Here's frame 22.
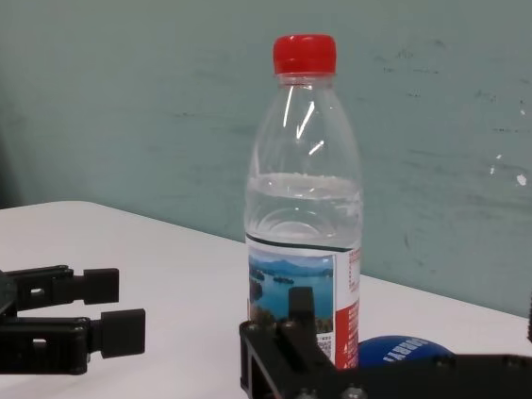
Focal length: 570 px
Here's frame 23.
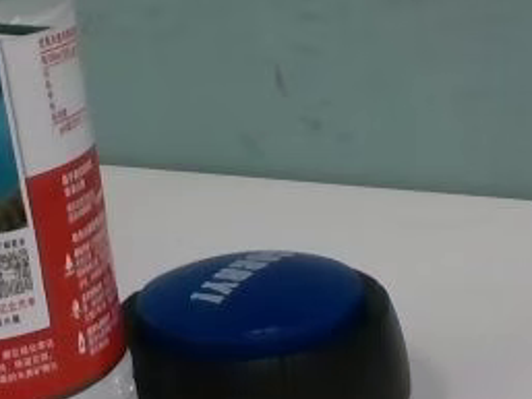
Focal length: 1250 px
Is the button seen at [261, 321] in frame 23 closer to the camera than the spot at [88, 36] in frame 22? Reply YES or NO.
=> YES
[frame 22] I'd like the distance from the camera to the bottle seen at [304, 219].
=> around 28.0 centimetres
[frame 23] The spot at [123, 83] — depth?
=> around 63.5 centimetres
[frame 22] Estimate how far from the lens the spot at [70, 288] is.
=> around 31.1 centimetres
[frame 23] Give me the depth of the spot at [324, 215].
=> around 53.8 centimetres
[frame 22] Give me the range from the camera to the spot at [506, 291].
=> around 52.6 centimetres
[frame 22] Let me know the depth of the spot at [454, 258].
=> around 55.6 centimetres
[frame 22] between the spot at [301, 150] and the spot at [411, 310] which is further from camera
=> the spot at [411, 310]
